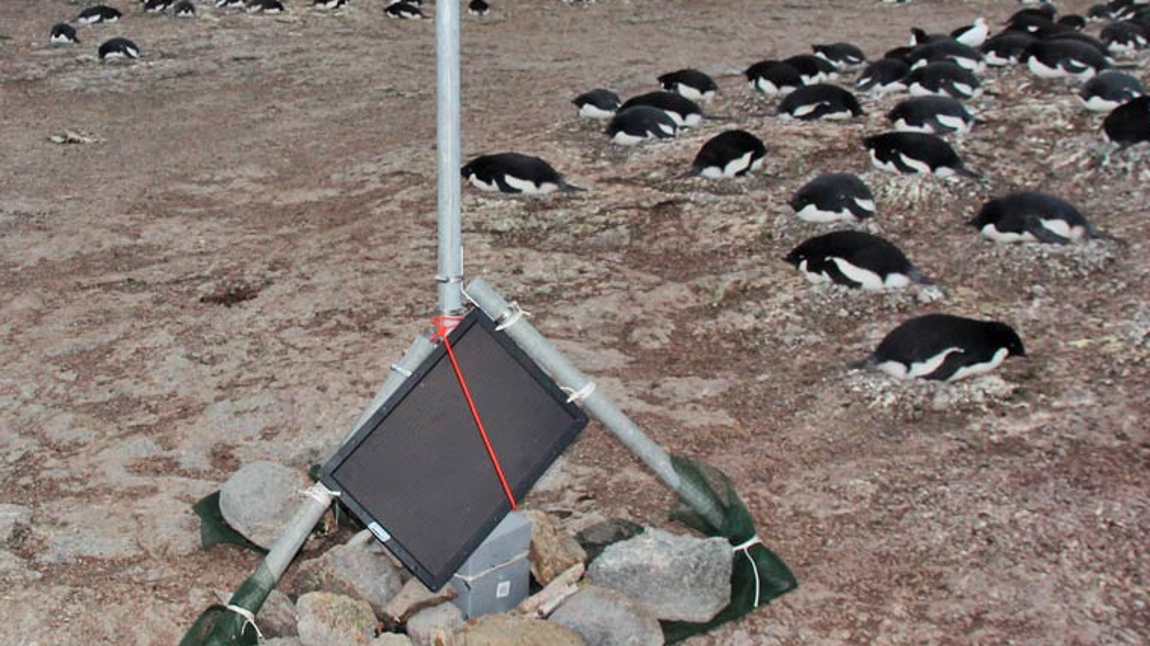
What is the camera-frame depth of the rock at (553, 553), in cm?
625.8
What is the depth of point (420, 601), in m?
5.922
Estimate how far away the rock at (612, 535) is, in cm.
657.4
